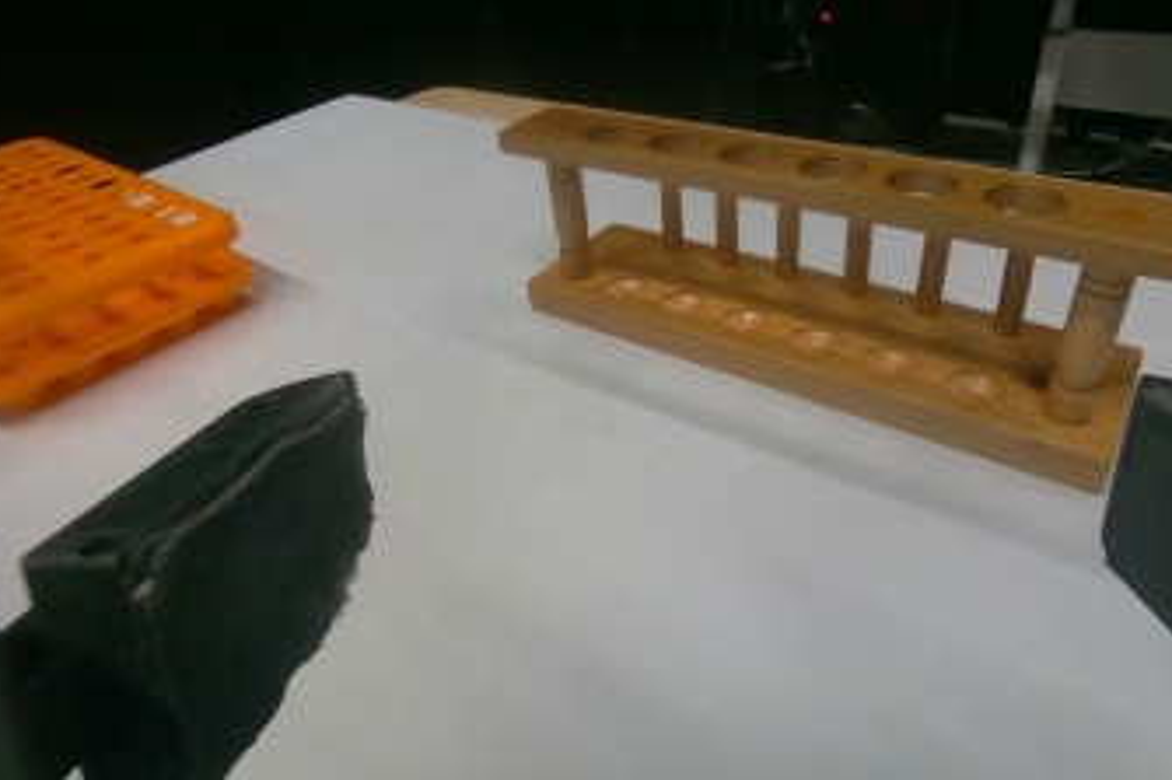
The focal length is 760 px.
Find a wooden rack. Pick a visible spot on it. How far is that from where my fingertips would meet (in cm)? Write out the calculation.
Where the fingertips would meet: at (716, 403), depth ≈ 11.2 cm
Wooden rack: at (1009, 386), depth ≈ 26.2 cm
Ahead = object depth - fingertip depth = 26.2 - 11.2 = 15.0 cm
Right of the fingertips ≈ 11.3 cm
Down from the fingertips ≈ 0.3 cm
Straight-line distance = √(ahead² + right² + down²) = √(15.0² + 11.3² + 0.3²) = 18.8 cm
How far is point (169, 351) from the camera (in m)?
0.352
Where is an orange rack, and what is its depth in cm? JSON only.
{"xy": [78, 264], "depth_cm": 33.1}
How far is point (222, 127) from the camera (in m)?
1.160
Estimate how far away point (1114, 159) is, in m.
1.861
